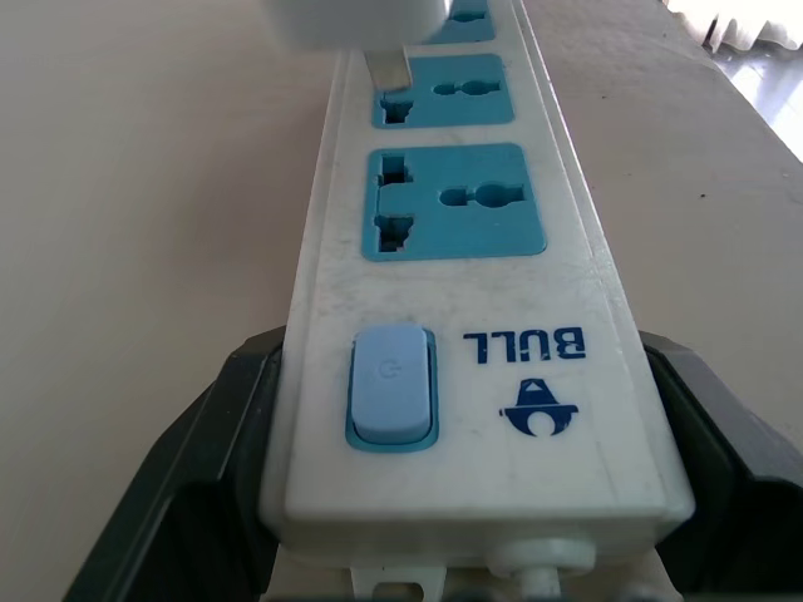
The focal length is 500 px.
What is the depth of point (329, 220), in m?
0.094
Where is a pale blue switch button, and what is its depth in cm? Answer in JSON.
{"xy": [389, 386], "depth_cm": 6.9}
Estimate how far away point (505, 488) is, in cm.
6.5
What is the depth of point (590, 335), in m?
0.074
